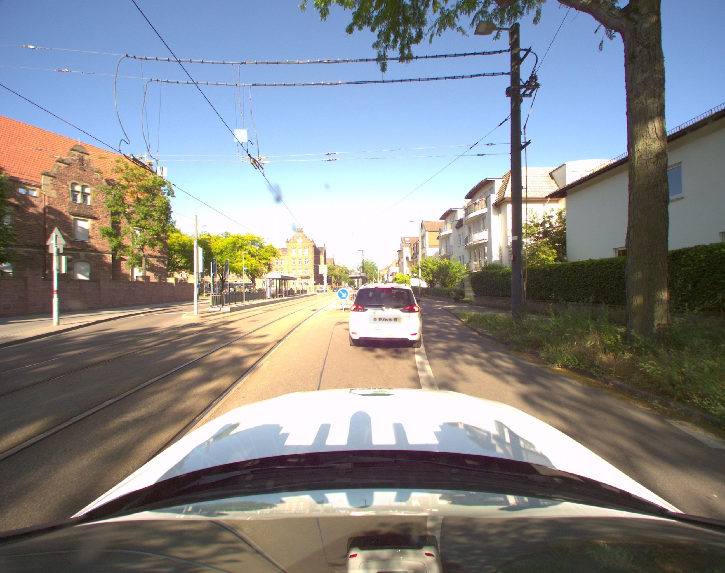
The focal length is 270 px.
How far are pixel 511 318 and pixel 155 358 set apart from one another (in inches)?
385

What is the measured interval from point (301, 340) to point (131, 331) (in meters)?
7.45

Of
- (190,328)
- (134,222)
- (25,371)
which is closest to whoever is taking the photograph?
(25,371)

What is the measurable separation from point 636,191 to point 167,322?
1664 centimetres

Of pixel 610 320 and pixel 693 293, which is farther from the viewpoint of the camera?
pixel 693 293

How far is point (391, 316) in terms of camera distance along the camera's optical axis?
21.6 ft

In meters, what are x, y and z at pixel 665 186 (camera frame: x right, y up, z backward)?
(4.86, 1.58, -4.43)

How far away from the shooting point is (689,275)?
6.55 metres

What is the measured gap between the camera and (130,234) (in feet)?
115

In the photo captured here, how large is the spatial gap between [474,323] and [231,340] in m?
8.45

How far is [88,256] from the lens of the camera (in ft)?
102

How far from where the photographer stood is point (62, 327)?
10932 millimetres

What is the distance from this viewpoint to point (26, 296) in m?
15.2

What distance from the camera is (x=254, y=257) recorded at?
56482 mm

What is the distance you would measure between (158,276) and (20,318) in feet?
85.9

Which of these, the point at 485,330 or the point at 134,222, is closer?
the point at 485,330

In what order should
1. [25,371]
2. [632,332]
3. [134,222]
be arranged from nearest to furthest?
1. [632,332]
2. [25,371]
3. [134,222]

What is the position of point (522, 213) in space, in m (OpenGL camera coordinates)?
(4.94, 2.23, -8.65)

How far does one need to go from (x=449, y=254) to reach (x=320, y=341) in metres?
31.3

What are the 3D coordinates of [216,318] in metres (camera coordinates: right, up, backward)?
(-8.05, -1.77, -14.47)

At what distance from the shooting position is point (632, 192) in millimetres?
4654

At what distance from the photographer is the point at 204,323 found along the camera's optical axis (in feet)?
40.3

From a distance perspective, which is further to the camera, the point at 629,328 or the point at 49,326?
the point at 49,326
